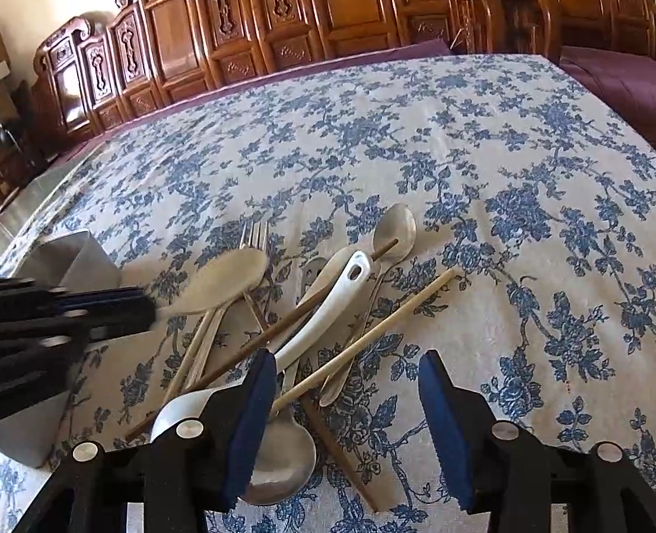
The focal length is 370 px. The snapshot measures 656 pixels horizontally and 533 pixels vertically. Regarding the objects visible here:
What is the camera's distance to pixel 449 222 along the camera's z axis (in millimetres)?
251

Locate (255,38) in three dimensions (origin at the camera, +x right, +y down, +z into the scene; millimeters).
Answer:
(-274, -831, 1135)

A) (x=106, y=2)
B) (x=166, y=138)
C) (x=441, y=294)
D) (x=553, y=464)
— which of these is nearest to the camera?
(x=553, y=464)

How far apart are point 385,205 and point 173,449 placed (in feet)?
0.81

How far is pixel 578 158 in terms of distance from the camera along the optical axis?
0.27m

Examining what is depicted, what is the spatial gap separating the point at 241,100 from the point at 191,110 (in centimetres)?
13.2

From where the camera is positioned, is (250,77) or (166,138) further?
(250,77)

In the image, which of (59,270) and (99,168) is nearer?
(59,270)

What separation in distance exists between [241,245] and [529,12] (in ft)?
2.73

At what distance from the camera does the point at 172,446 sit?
6.8 cm

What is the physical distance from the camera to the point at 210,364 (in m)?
0.21

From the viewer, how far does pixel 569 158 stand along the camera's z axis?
0.893 feet

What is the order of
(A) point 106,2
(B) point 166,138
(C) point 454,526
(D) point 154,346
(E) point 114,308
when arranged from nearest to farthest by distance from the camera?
(C) point 454,526
(E) point 114,308
(D) point 154,346
(B) point 166,138
(A) point 106,2

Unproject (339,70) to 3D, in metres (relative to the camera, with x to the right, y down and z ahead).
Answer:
(0.017, -0.353, 0.594)

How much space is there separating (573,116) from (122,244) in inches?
20.70

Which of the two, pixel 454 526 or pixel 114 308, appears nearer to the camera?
pixel 454 526

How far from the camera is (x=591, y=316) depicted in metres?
0.17

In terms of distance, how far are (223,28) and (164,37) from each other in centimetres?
28.0

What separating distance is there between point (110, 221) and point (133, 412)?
297 millimetres

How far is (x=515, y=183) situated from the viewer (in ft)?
0.87

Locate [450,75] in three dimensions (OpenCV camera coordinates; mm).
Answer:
(181, -290, 475)

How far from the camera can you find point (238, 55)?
3.872 feet

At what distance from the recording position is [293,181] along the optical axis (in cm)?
34.2
